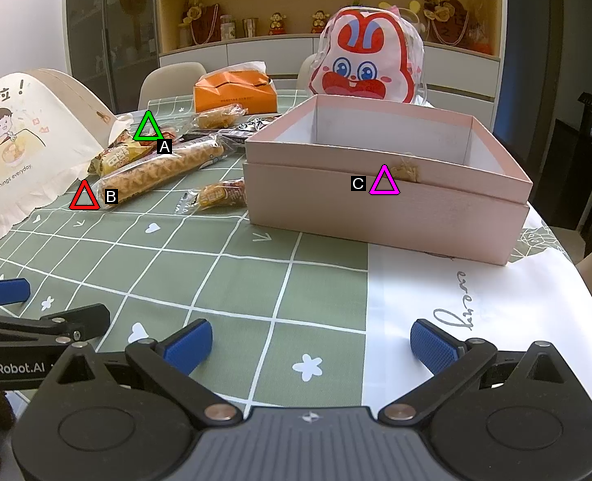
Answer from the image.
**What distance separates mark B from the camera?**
29.3cm

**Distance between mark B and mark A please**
34.6cm

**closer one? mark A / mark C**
mark C

